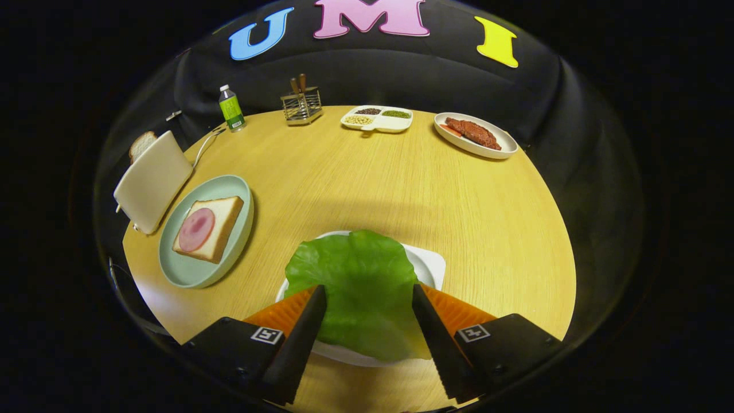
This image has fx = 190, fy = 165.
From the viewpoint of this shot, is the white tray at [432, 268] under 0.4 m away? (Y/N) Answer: Y.
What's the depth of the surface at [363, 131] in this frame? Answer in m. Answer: 0.381
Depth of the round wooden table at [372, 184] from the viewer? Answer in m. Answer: 0.268
